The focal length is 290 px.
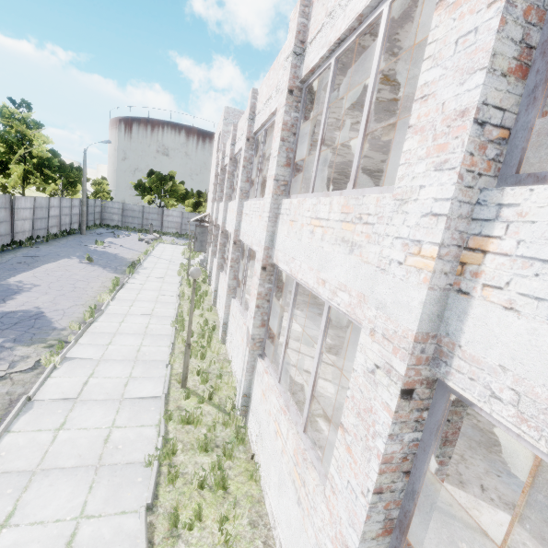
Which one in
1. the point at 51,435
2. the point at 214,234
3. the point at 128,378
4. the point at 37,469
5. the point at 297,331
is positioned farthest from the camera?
the point at 214,234

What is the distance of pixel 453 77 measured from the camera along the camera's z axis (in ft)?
6.52

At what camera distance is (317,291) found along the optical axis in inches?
161

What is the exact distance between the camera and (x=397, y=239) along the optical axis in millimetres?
2345

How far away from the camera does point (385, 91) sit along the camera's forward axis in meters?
6.27

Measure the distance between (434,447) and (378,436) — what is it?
1.30 ft

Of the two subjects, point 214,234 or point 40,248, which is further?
point 40,248

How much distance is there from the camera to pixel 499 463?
219 inches

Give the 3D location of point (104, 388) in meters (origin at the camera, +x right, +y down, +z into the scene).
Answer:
(-4.47, 3.02, 7.62)

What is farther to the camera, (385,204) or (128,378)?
(128,378)

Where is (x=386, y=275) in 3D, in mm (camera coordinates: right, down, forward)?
(915, 17, 2427)

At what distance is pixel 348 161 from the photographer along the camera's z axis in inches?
522

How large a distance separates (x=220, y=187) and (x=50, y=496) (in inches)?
655

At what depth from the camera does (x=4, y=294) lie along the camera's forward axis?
1264cm

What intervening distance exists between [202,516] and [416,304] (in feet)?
17.2

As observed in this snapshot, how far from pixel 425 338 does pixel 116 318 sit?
12.6m

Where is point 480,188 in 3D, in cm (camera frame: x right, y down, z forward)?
(133, -55, 194)

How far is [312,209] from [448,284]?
274 centimetres

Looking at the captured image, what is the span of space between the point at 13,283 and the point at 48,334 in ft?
22.4

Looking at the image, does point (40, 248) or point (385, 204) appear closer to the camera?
point (385, 204)

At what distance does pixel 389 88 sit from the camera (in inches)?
241

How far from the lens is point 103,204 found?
4356 cm

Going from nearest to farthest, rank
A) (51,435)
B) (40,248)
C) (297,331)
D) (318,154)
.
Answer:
1. (318,154)
2. (51,435)
3. (297,331)
4. (40,248)
